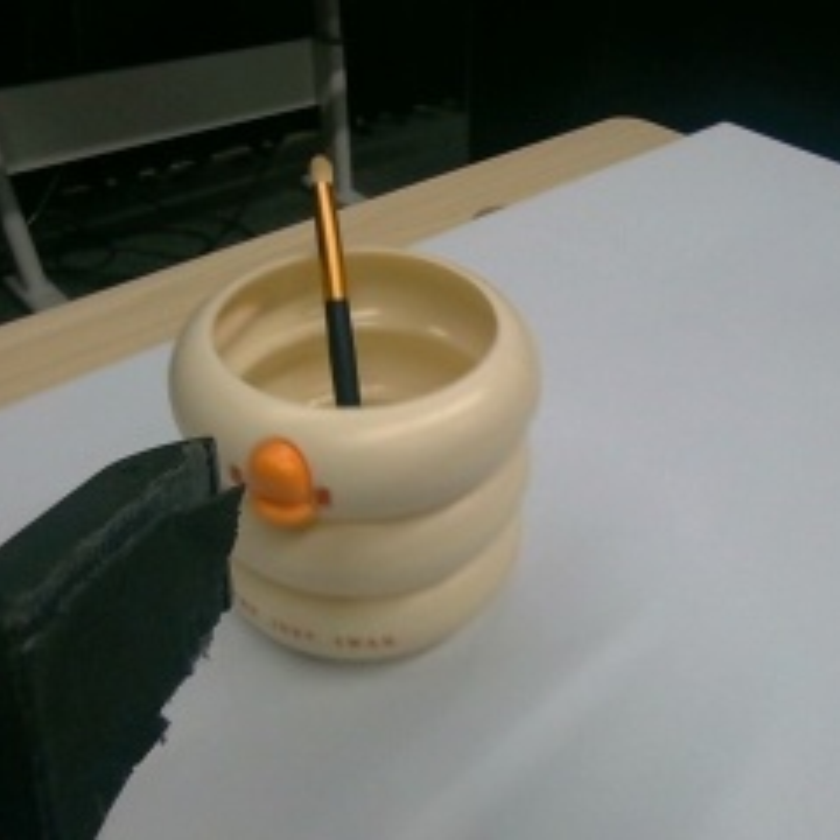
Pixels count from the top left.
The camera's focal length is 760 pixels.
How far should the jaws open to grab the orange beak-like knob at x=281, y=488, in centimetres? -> about 1.5 centimetres
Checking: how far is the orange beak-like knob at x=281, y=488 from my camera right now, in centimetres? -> about 18.2 centimetres
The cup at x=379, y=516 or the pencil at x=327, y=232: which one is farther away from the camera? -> the pencil
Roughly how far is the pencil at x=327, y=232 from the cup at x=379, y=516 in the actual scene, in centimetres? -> about 9.7 centimetres
